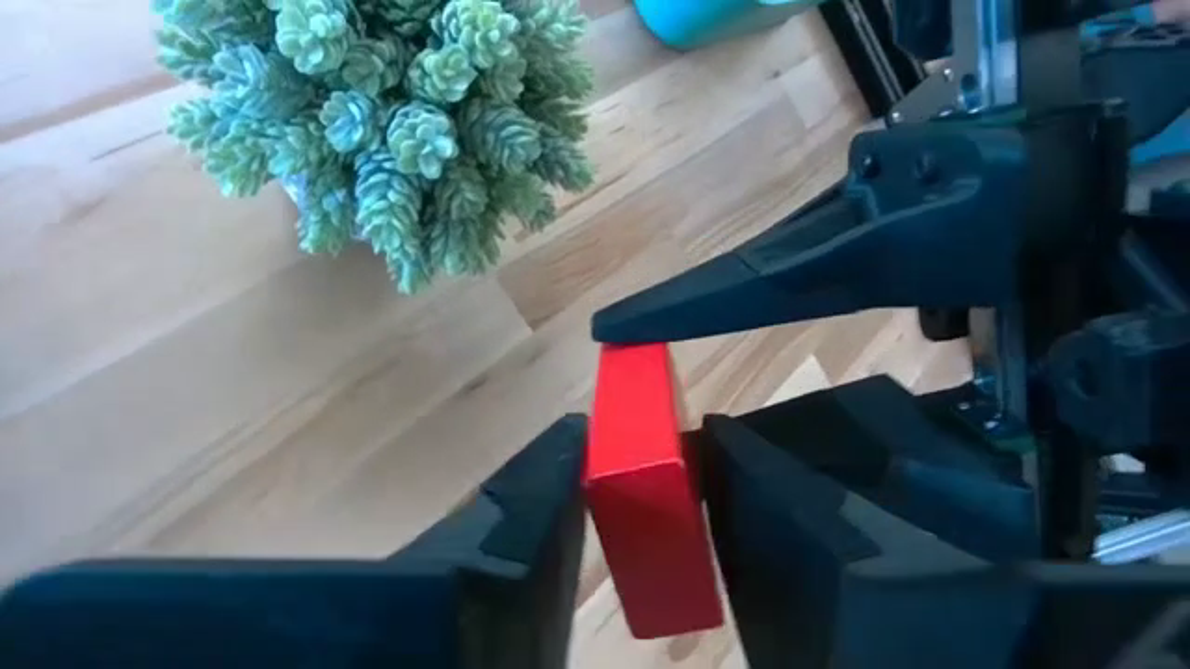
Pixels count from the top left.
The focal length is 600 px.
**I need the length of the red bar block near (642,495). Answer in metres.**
0.056 m

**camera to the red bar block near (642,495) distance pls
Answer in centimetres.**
8.6 cm

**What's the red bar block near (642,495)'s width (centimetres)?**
1.5 cm

